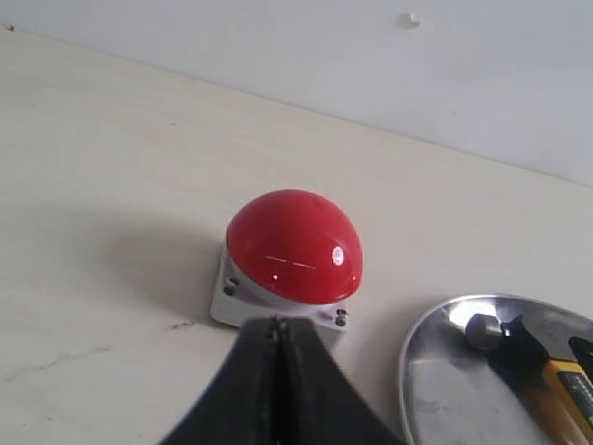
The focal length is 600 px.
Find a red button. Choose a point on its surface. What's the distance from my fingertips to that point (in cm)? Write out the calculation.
Where the fingertips would meet: at (282, 361), depth ≈ 12.0 cm
Red button: at (294, 248), depth ≈ 34.9 cm
Ahead = object depth - fingertip depth = 34.9 - 12.0 = 22.9 cm
Right of the fingertips ≈ 1.1 cm
Down from the fingertips ≈ -0.4 cm
Distance = √(ahead² + right² + down²) = √(22.9² + 1.1² + (-0.4)²) = 22.9 cm
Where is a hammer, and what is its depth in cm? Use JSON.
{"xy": [571, 397], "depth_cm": 37.0}
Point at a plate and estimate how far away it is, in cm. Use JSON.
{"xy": [461, 407], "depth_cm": 37.3}
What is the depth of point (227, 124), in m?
0.60
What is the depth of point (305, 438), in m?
0.08
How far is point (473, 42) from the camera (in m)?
0.63
